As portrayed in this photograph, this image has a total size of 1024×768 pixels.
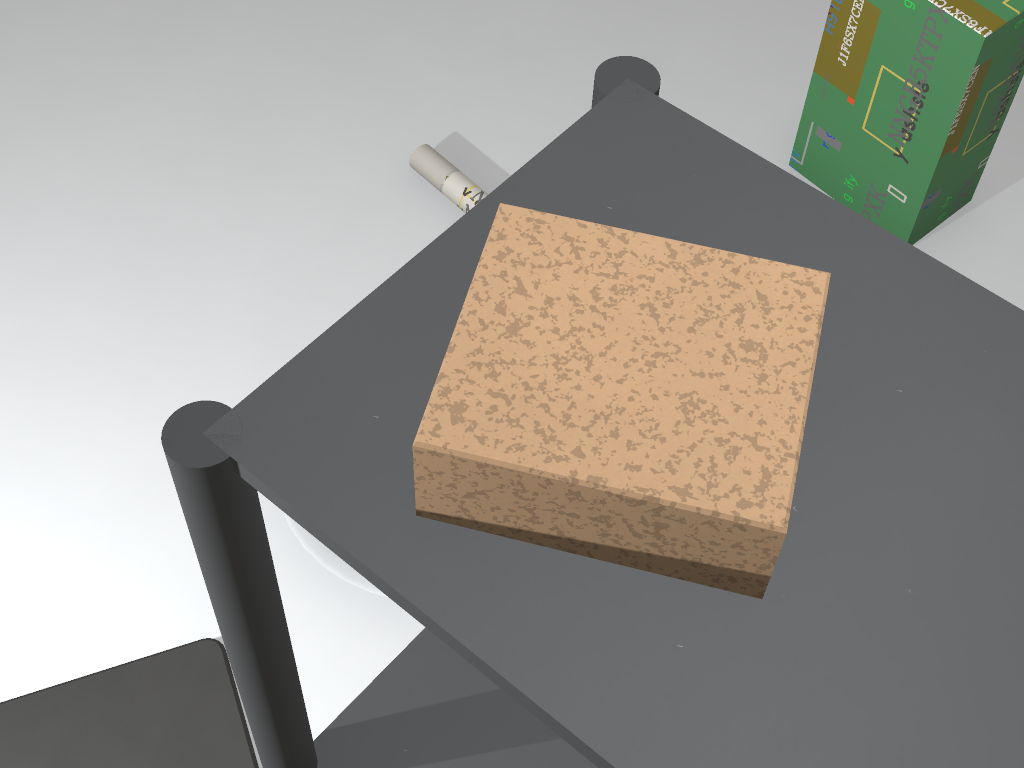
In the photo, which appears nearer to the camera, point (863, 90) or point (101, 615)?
point (101, 615)

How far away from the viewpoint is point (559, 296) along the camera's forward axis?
1.008 ft

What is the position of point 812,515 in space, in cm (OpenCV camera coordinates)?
(6.5, 2.9, 31.1)

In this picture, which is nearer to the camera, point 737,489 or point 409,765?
point 737,489

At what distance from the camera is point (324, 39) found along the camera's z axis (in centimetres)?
99.8

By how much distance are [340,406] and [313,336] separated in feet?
1.74

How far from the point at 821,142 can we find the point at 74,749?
56.2 cm

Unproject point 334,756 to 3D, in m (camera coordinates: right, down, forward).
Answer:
(-0.060, 0.126, 0.484)

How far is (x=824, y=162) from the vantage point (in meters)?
0.91

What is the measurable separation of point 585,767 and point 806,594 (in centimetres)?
20.7

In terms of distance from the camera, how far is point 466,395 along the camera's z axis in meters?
0.29

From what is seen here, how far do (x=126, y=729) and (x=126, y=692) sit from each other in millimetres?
19

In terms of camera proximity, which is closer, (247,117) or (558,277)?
(558,277)

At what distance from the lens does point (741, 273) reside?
313mm

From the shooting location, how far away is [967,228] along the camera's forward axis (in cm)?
91.1

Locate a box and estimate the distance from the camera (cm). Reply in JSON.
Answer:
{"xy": [624, 399], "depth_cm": 29.2}

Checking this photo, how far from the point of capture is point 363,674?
72.3cm

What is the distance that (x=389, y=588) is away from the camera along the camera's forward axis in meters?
0.30
